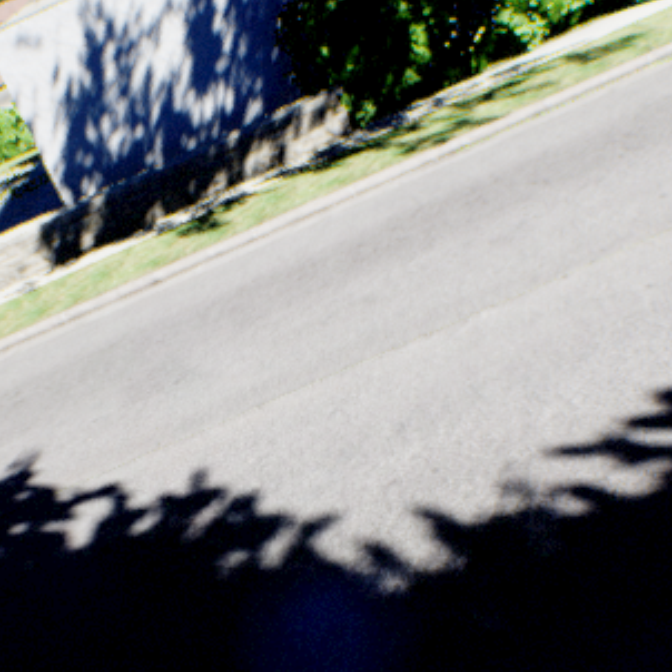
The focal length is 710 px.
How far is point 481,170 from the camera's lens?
8.84 meters

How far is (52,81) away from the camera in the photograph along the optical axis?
555 inches

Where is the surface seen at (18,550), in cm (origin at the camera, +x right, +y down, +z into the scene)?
(-222, 149, 457)

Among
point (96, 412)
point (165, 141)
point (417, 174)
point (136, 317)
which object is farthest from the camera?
point (165, 141)

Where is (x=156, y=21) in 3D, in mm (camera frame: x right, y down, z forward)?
(-3449, -5685, 14368)

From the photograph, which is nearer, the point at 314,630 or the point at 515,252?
the point at 314,630

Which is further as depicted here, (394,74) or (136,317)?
(394,74)

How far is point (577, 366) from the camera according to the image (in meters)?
4.62

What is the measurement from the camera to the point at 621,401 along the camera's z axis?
4.17 metres

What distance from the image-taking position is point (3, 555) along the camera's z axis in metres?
4.58

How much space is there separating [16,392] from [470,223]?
4989 millimetres

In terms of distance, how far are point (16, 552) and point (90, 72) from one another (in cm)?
1186

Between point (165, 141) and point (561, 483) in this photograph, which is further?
point (165, 141)

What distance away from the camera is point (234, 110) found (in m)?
15.3

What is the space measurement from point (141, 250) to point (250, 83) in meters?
5.91

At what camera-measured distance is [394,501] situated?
3924mm

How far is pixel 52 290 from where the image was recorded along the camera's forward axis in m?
10.4

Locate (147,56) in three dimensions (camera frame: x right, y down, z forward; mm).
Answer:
(-3674, -5136, 14489)

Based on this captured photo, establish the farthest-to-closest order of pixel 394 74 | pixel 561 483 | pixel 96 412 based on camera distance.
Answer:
pixel 394 74
pixel 96 412
pixel 561 483

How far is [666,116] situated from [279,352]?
4879mm

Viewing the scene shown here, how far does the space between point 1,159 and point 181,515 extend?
39.7 meters

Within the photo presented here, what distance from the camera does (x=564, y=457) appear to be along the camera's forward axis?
387cm

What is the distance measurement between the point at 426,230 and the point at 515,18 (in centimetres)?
690
